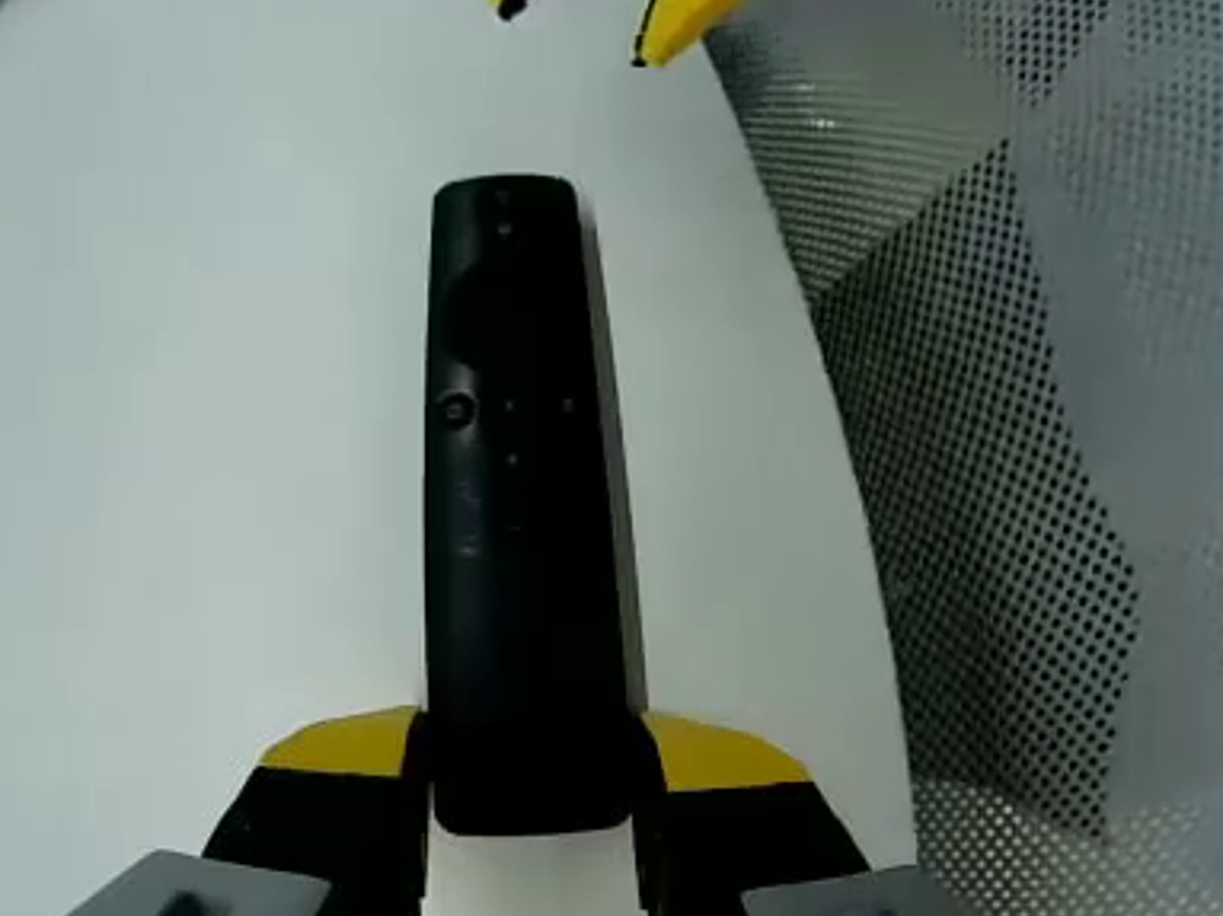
Query: Looking at the long black remote control, how wide is it?
Result: 3 cm
Query: Along the viewing direction, how far away is the long black remote control?
Result: 11 cm
